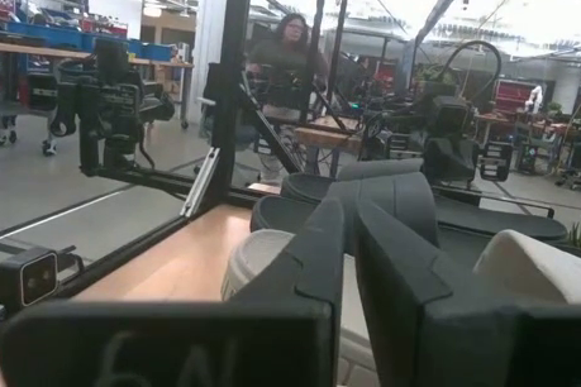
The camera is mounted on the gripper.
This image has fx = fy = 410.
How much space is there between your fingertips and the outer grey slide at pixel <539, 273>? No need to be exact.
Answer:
My estimate: 5 inches.
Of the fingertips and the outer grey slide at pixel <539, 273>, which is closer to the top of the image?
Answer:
The fingertips are closer to the top edge than the outer grey slide at pixel <539, 273>.
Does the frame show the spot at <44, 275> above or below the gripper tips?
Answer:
In the frame, the spot at <44, 275> is below the gripper tips.
